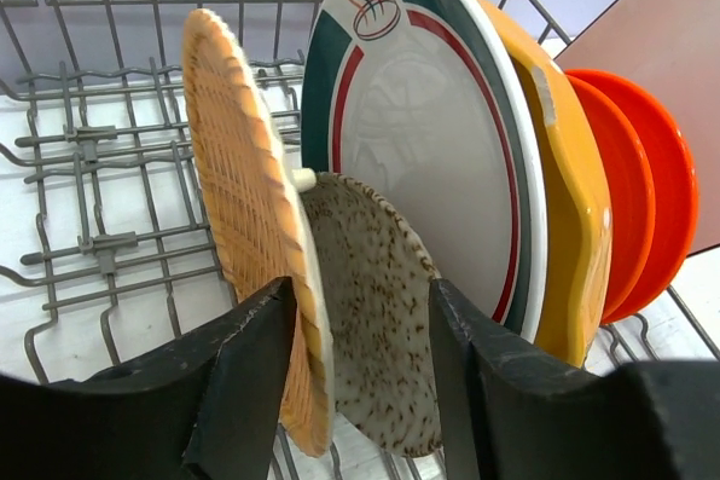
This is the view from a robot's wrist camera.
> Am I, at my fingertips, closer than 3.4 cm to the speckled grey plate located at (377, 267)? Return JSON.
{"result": false}
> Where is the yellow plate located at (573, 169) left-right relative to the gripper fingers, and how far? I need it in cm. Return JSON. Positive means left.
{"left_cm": -6}
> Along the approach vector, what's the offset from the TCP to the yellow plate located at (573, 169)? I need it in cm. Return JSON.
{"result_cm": 2}
